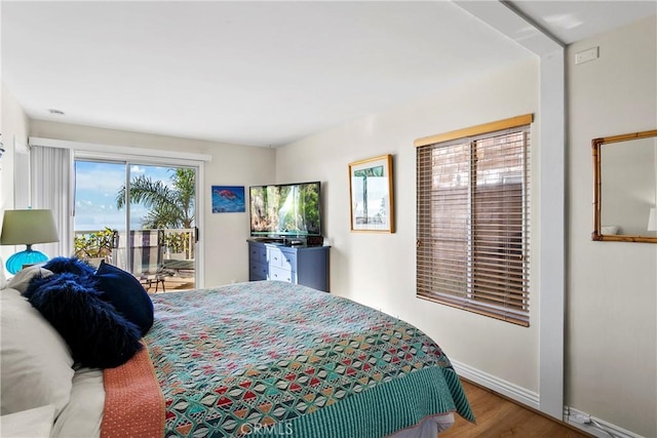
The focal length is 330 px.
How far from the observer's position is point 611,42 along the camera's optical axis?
195cm

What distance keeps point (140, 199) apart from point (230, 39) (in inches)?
125

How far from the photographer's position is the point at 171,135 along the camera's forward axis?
4504 millimetres

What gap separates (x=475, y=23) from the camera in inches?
74.5

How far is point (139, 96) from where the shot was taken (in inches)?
117

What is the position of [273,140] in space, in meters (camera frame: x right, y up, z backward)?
(-0.80, 1.16, -4.82)

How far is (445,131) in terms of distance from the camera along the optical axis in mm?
2877

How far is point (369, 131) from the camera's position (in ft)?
12.0

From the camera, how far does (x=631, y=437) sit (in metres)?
1.88

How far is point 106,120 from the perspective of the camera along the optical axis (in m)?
3.73

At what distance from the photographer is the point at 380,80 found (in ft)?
8.83

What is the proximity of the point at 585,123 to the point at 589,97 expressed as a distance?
0.15 meters

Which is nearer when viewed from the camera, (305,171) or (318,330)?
(318,330)

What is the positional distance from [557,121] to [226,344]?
239 cm

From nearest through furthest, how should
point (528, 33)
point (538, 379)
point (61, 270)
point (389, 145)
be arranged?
point (61, 270) < point (528, 33) < point (538, 379) < point (389, 145)

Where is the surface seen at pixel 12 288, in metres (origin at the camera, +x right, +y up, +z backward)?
(-1.32, -0.29, -1.38)

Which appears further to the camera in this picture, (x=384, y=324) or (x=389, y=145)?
(x=389, y=145)

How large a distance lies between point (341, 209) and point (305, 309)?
2.14 metres

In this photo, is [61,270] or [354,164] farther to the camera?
[354,164]

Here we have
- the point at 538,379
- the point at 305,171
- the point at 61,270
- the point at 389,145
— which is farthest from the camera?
the point at 305,171

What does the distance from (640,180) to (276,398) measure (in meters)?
2.20

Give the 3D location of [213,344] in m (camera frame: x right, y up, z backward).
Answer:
(-0.54, -0.59, -1.55)

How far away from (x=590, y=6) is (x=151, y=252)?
16.1 feet
